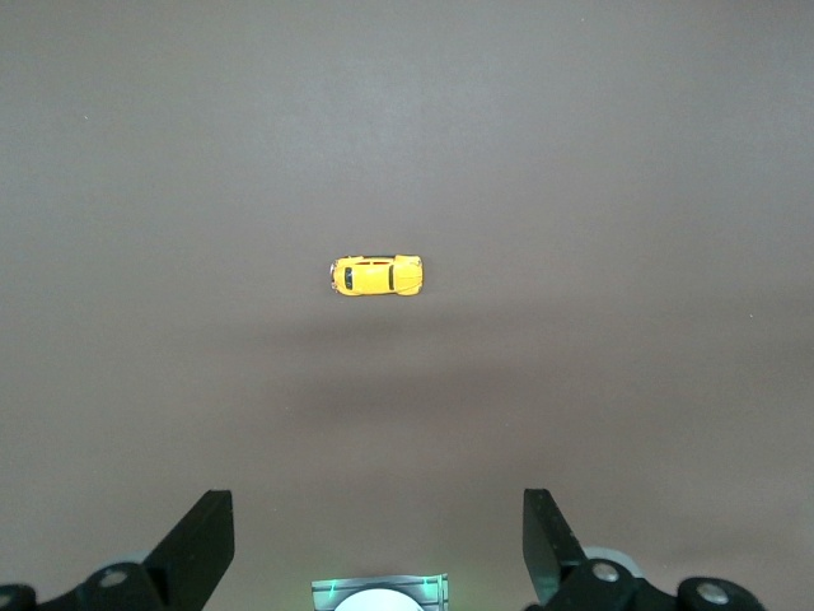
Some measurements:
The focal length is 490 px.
How far is it, along the gripper's heading, from the fingertips to the small yellow car near <374, 274> (centimeters)? Leave out the unit. Answer: 41.7
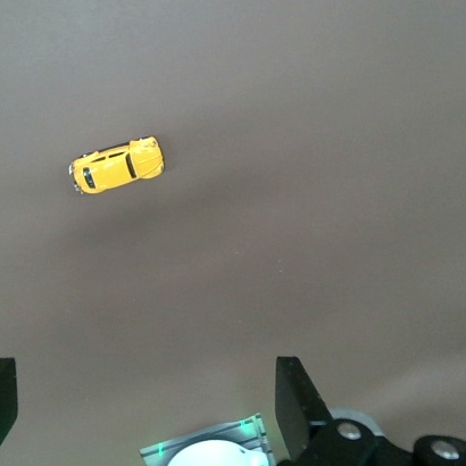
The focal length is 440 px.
How far is it, along the gripper's heading, from the fingertips to the small yellow car near <124, 164> (centimeters)? Leave out the unit. Answer: 34.5
